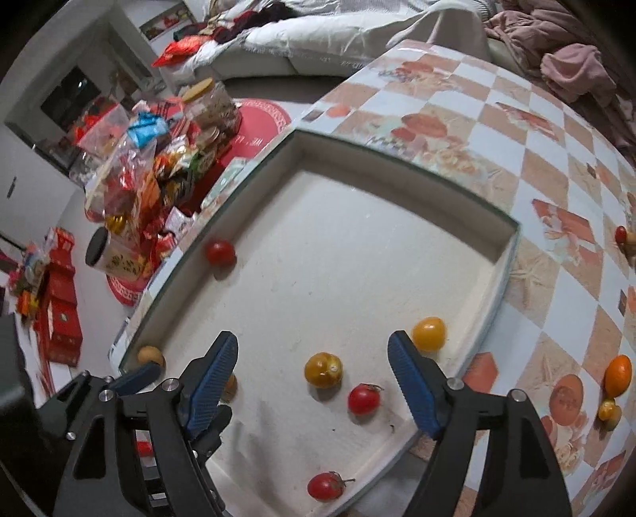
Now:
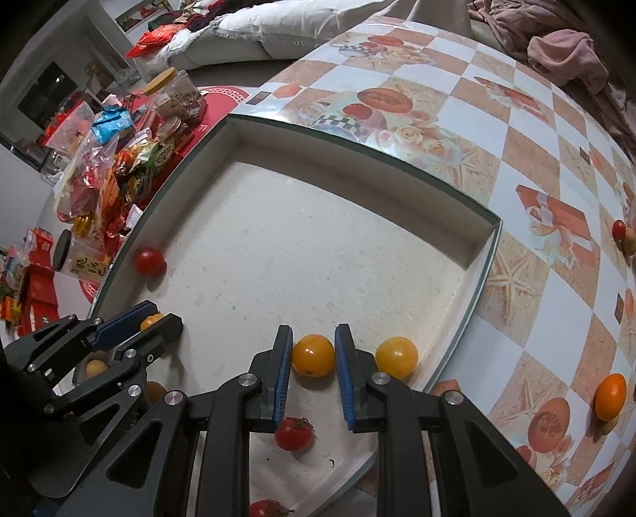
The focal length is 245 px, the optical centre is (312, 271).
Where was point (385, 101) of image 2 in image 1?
[425, 126]
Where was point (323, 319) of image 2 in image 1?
[388, 301]
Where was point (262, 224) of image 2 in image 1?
[332, 225]
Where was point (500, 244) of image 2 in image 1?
[519, 247]
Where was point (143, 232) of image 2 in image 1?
[215, 226]
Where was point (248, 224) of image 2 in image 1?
[319, 225]
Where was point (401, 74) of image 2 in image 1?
[435, 100]
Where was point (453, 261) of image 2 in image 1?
[483, 257]
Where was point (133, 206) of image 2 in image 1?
[173, 208]
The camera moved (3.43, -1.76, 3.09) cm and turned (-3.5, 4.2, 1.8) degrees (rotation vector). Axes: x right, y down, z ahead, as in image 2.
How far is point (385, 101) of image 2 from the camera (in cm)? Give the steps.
Match in image 1: (425, 126)
Lens distortion: too large to triangulate
Estimated depth: about 17.6 cm
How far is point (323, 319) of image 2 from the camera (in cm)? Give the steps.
Match in image 1: (388, 301)
Lens distortion: small
Without the rotation = (388, 301) rotated by (3.5, -4.2, -1.8) degrees = (369, 283)
Shift in x = 369 - 323 = 46 px
Pixels from centre = 369 - 312 = 57 px
Depth = (focal length * move right - pixels from centre * move ahead) / shift = (245 * 3.43 - 57 * 3.09) / 46 = (840.35 - 176.13) / 46 = 664.22 / 46 = 14.4 cm
